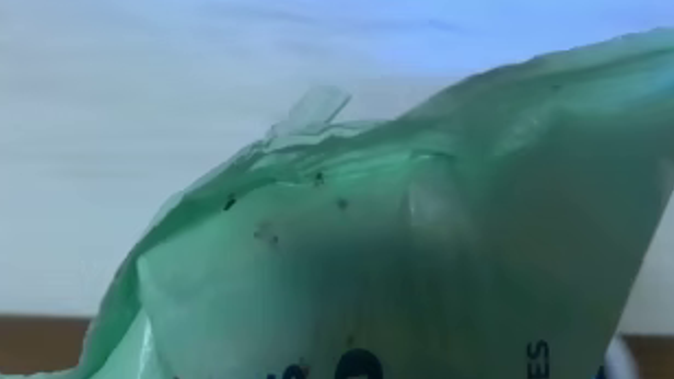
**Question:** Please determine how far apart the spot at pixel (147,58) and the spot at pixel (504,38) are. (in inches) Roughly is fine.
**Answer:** 4 in

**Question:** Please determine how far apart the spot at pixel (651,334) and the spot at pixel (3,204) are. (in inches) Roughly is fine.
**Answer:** 10 in

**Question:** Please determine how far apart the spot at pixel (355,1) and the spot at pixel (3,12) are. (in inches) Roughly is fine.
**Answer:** 4 in

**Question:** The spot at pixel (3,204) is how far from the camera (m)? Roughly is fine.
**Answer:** 0.26 m

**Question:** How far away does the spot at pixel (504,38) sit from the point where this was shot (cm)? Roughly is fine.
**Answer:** 20 cm

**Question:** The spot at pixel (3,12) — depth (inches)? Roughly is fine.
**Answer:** 8 in

